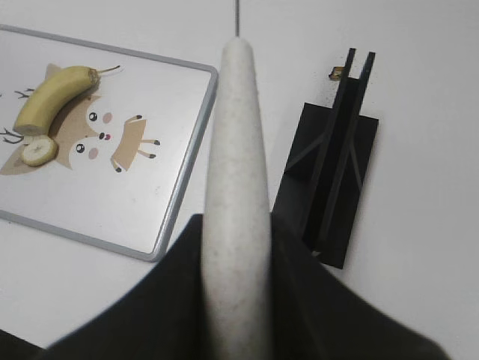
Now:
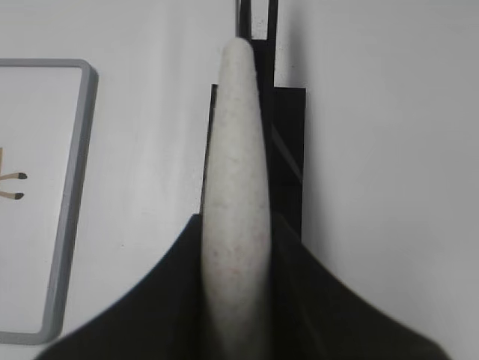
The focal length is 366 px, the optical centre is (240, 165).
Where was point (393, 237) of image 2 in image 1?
[427, 249]
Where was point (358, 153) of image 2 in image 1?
[412, 178]
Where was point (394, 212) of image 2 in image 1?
[433, 230]
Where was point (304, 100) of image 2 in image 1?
[375, 128]
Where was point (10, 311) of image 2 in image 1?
[132, 234]
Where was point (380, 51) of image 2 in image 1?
[449, 100]
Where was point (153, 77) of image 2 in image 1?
[262, 89]
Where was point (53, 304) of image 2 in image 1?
[163, 236]
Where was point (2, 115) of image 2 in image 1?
[151, 97]
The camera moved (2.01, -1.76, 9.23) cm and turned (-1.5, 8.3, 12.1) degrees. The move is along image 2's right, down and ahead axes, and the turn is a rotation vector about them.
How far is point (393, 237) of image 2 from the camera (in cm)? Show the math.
Same point in image 1: (427, 249)
Lens distortion: small
Corrected for the turn = (427, 249) rotated by (1.5, -8.3, -12.1) degrees = (375, 201)
Parallax in y = 201 − 237 = -36 px
Pixels from centre = 201 − 165 = 36 px
Depth = (focal length × move down − pixels from centre × move ahead) ÷ parallax = (366 × (-1.76) − 36 × 9.23) ÷ (-36) = (-644.16 − 332.28) ÷ (-36) = -976.44 ÷ (-36) = 27.1 cm
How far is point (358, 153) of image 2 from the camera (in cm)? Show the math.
Same point in image 1: (412, 178)
Lens distortion: small
Corrected for the turn = (412, 178) rotated by (1.5, -8.3, -12.1) degrees = (349, 139)
Parallax in y = 139 − 153 = -14 px
Pixels from centre = 139 − 165 = -26 px
Depth = (focal length × move down − pixels from centre × move ahead) ÷ parallax = (366 × (-1.76) − (-26) × 9.23) ÷ (-14) = (-644.16 − (-239.98)) ÷ (-14) = -404.18 ÷ (-14) = 28.9 cm
